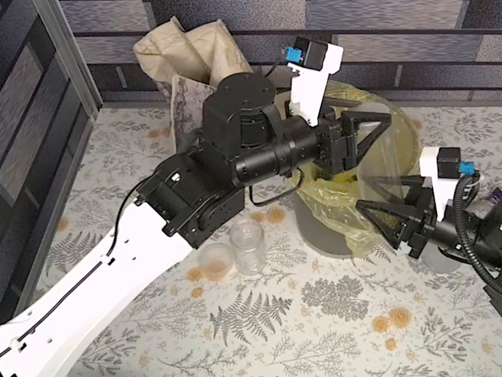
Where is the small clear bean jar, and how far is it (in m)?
(251, 256), 0.939 m
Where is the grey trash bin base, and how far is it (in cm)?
(330, 237), 71.9 cm
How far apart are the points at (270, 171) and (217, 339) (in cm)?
49.2
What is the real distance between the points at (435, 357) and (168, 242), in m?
0.620
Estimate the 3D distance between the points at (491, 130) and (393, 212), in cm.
69.8
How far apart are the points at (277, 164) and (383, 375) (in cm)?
51.7
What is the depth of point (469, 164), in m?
0.575
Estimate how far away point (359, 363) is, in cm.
83.6
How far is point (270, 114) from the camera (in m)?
0.452
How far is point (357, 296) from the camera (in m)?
0.913
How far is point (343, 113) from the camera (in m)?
0.520
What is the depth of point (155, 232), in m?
0.438
